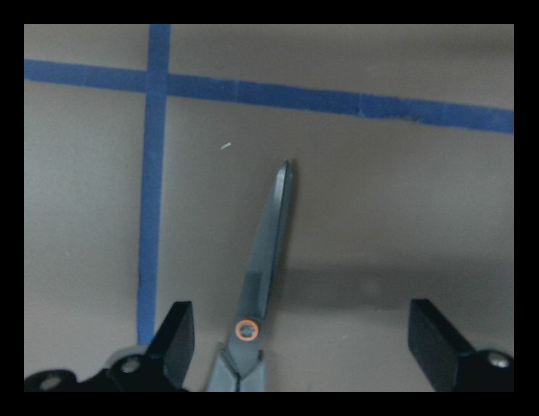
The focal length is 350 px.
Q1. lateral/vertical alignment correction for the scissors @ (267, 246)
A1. Left: 1.4 cm / up: 3.9 cm.

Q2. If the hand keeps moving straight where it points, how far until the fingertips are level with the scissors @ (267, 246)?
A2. 1.2 cm.

